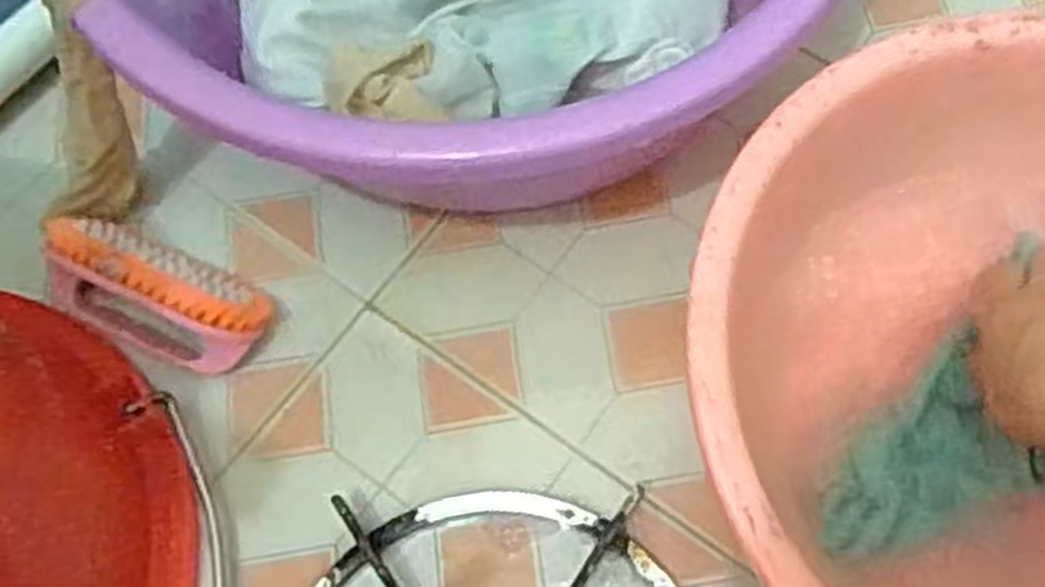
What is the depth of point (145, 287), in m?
0.538
